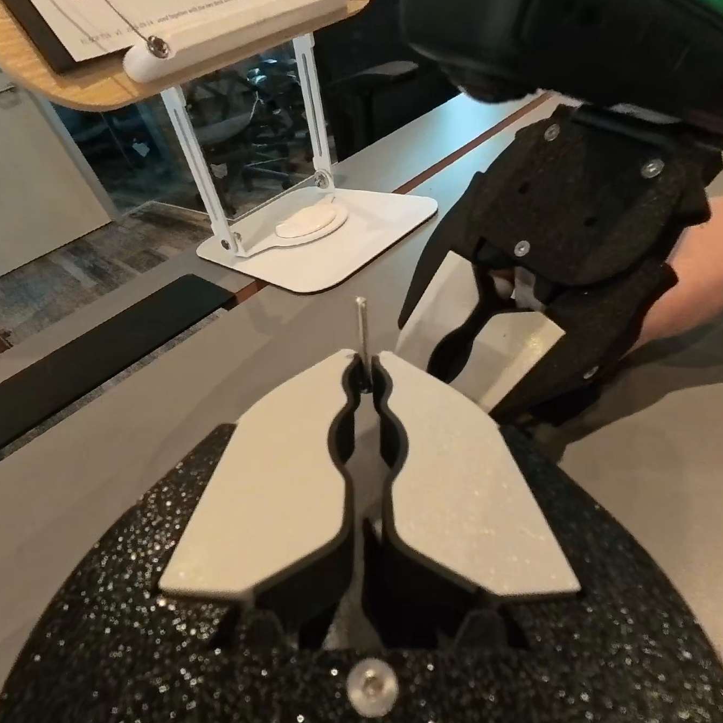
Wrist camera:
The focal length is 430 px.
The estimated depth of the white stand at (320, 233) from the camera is 41.2 cm.
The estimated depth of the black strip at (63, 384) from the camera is 34.0 cm.
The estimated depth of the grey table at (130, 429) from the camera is 27.4 cm.
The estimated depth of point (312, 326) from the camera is 31.1 cm.
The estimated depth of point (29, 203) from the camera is 309.9 cm.
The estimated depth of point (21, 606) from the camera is 19.4 cm.
